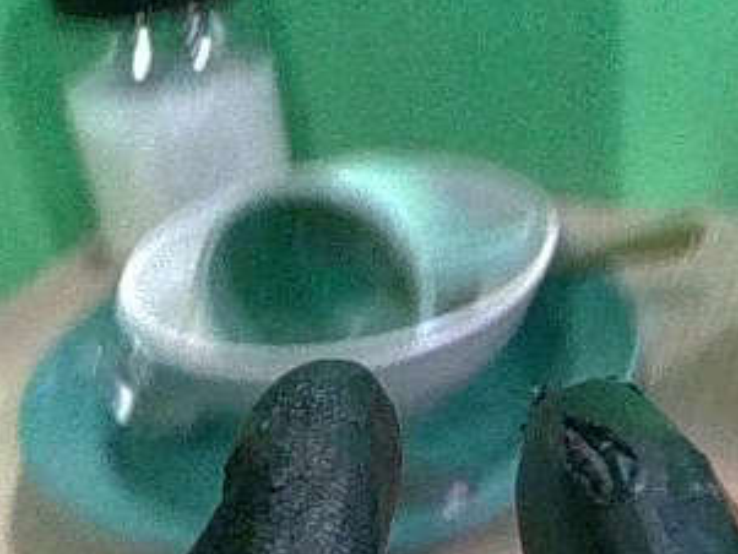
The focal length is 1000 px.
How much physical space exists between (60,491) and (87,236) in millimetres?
235

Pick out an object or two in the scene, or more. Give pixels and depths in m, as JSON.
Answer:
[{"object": "teal cup", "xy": [300, 265], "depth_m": 0.346}]

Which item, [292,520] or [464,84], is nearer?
[292,520]

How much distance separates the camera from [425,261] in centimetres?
31.4

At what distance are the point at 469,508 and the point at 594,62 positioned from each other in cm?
26.2

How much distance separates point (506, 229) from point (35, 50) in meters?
0.267

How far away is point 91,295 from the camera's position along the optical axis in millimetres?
484

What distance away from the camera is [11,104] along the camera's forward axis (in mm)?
485

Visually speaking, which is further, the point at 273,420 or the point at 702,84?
the point at 702,84

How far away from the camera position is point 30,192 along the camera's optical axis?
50.0 centimetres

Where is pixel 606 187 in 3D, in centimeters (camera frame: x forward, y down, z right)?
(49.9, -4.3, 11.8)

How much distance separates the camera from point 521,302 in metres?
0.326

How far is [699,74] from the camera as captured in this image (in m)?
0.459

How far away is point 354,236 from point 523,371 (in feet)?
0.286

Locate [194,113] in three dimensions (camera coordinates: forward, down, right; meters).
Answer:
(0.468, -0.075, -0.081)

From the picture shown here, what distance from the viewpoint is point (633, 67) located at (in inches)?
18.46

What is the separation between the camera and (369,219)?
0.318 meters
